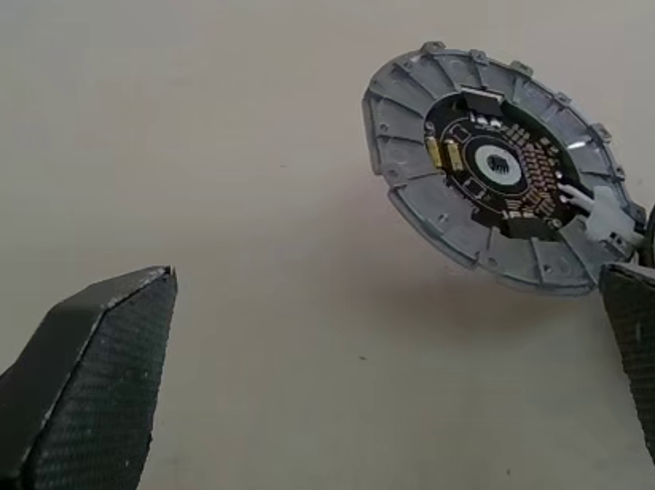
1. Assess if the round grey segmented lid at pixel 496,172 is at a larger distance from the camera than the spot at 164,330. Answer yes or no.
yes
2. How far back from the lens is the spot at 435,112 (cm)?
approximately 19.5 cm
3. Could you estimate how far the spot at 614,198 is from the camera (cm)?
approximately 18.9 cm
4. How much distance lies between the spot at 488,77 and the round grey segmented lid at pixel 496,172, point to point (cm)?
approximately 3.8 cm
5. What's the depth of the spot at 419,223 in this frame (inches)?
approximately 6.9 in
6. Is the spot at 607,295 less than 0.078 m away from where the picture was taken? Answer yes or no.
no
